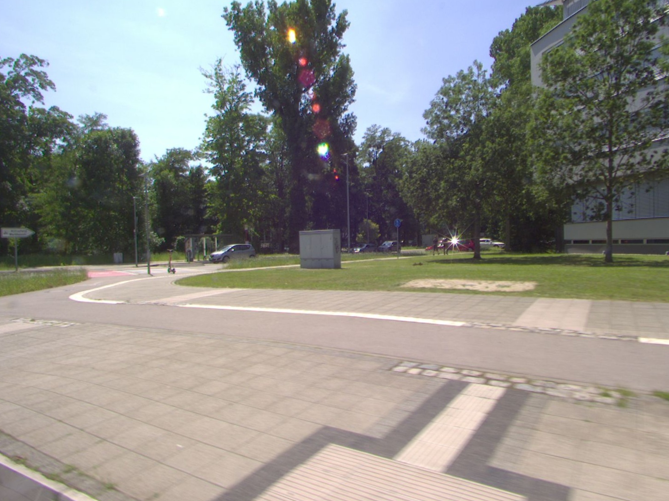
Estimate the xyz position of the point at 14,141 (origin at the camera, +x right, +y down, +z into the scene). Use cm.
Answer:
(-3003, -983, 4402)

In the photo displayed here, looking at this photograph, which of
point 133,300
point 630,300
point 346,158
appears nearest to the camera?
point 630,300

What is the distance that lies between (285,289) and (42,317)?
16.7ft

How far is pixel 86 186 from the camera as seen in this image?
140ft

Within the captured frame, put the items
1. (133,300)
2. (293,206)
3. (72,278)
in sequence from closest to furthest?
(133,300) < (72,278) < (293,206)

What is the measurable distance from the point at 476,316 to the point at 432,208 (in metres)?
22.6

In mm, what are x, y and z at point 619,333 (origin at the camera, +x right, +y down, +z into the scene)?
(3569, 1001, 5528)

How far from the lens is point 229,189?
5354 cm

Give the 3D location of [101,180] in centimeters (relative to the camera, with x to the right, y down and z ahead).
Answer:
(-2116, -615, 4235)

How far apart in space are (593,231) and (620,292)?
81.8 feet

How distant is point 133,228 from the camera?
4495 cm

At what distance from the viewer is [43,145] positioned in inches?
1777

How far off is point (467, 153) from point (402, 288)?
59.1 feet

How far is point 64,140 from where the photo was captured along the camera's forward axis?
1820 inches

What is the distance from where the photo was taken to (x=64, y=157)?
45.0 metres

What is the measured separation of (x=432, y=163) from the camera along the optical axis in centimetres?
2691

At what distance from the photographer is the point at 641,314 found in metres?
6.62

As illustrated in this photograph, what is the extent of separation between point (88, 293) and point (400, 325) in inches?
402

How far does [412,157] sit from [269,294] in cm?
1912

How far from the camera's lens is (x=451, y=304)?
8115 millimetres

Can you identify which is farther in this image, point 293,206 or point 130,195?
point 293,206

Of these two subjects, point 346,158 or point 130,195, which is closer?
point 130,195
